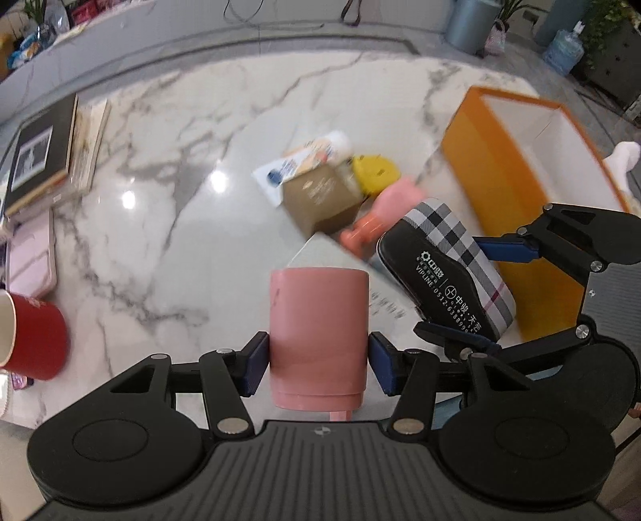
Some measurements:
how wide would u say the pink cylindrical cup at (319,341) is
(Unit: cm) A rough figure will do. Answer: 4
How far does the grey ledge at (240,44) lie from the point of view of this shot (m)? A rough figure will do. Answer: 1.11
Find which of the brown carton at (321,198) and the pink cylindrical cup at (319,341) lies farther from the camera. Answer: brown carton
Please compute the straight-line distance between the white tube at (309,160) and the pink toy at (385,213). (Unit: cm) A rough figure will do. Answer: 11
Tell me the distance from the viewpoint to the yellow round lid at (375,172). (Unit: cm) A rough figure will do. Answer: 33
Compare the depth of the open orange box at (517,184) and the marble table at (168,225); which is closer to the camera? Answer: open orange box
